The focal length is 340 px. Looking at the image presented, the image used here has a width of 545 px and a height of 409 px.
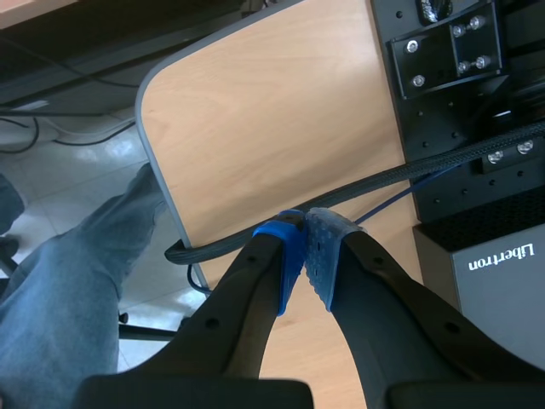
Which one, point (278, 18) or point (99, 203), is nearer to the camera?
point (278, 18)

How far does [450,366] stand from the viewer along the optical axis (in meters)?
0.058

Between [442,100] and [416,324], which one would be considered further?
[442,100]

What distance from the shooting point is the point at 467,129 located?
0.331m

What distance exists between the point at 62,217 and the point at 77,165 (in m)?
0.192

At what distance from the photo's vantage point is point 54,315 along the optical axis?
55.3 centimetres

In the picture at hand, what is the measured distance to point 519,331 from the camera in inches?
12.47

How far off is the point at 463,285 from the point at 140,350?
1239mm

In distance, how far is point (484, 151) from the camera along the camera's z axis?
286 mm

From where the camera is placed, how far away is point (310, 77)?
318 mm

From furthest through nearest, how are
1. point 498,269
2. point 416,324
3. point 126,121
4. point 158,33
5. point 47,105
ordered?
point 126,121, point 47,105, point 158,33, point 498,269, point 416,324

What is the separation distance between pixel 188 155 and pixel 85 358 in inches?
17.63

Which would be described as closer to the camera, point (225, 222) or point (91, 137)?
point (225, 222)

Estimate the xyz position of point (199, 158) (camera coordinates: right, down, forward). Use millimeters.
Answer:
(-75, -52, 332)

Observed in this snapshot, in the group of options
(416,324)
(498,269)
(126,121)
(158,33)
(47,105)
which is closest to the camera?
(416,324)

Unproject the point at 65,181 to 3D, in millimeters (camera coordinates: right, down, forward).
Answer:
(-695, -98, 1103)

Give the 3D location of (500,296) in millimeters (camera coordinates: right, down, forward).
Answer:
(207, 79, 306)

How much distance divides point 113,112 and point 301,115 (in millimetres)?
925

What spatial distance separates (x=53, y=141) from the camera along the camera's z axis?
106.3 centimetres

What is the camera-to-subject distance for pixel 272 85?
0.318 m

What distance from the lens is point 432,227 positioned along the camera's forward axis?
34.4 centimetres

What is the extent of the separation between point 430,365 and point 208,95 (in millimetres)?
304

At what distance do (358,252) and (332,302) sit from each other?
2.8 cm
